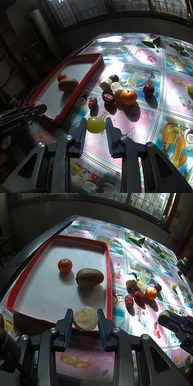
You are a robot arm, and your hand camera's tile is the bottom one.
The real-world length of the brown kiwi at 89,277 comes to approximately 6.1 centimetres.
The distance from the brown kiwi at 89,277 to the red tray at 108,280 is 5.2 centimetres.
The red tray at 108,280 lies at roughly 22.2 centimetres from the camera.
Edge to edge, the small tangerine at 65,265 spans 3.6 centimetres.
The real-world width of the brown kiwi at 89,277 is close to 4.0 centimetres.
